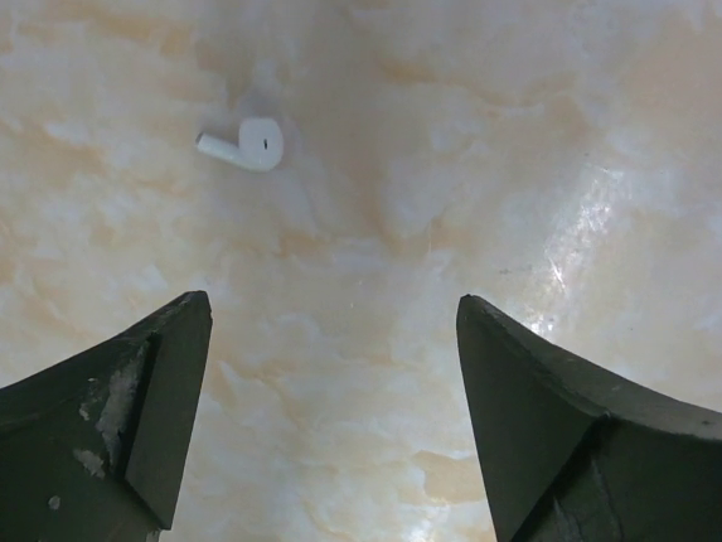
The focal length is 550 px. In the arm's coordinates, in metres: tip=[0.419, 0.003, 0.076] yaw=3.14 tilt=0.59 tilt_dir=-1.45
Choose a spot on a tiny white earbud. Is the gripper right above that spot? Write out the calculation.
Tiny white earbud: at (255, 156)
Spot straight below the gripper: (341, 248)
Error right in the picture ≈ -0.030 m
Error up in the picture ≈ 0.035 m
Picture right, in the arm's axes = (cos(yaw), sin(yaw)) = (cos(3.14), sin(3.14)) = (-1.000, 0.002)
Picture up, in the arm's axes = (-sin(yaw), cos(yaw)) = (-0.002, -1.000)
Move = error right × picture right + error up × picture up = -0.030 × (-1.000, 0.002) + 0.035 × (-0.002, -1.000) = (0.030, -0.035) m
New position = tip + move = (0.419, 0.003) + (0.030, -0.035) = (0.449, -0.032) m
Distance to move = √(0.030² + (-0.035)²) = 0.046 m
Lined up (within 0.02 m)? 0.046 ≥ 0.02, so no
